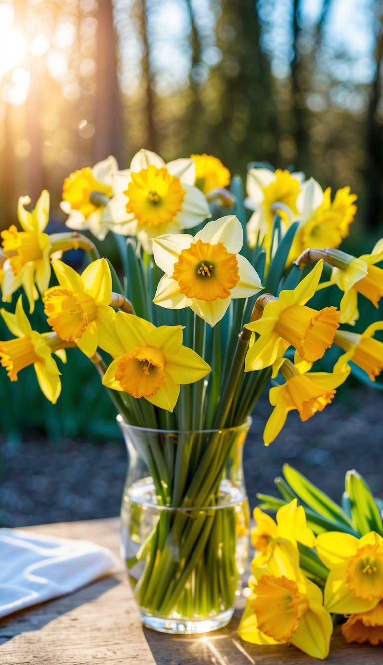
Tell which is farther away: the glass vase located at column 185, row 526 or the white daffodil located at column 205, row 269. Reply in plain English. Comparing the white daffodil located at column 205, row 269 and the glass vase located at column 185, row 526, the more distant object is the glass vase.
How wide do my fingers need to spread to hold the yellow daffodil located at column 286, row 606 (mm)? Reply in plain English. A gripper closing on the yellow daffodil located at column 286, row 606 needs an opening of about 86 millimeters.
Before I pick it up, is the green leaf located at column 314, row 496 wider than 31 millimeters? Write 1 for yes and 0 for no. 0
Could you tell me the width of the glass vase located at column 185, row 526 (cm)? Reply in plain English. To fit around the glass vase located at column 185, row 526, the fingers should spread 10.8 centimeters.
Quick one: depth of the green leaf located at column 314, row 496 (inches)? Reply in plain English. The distance from the camera to the green leaf located at column 314, row 496 is 36.7 inches.
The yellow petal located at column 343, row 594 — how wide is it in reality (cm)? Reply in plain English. The estimated width of the yellow petal located at column 343, row 594 is 2.4 centimeters.
